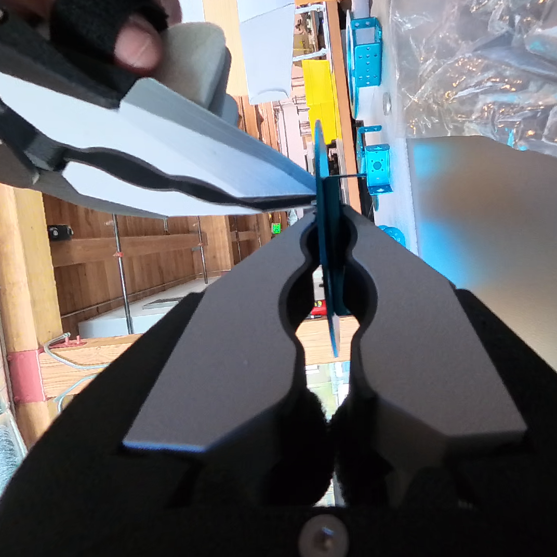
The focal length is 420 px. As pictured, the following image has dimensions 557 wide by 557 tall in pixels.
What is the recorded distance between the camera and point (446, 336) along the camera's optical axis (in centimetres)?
8.1

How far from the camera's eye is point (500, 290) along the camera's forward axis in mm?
170

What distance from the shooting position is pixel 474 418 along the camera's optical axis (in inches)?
2.60

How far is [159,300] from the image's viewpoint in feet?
17.152

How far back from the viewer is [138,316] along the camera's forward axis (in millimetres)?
4457

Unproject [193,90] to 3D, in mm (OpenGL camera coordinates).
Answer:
(-27, 63, -141)

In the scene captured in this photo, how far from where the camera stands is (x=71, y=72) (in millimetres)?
122

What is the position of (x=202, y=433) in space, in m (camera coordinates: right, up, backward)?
(-0.011, -0.024, -0.070)

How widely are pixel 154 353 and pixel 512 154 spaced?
0.137 meters

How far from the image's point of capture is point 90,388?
7.9 centimetres

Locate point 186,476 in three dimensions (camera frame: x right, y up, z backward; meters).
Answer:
(-0.012, -0.028, -0.065)

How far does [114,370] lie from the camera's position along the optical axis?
0.269 feet

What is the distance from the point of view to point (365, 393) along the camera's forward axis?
0.237ft
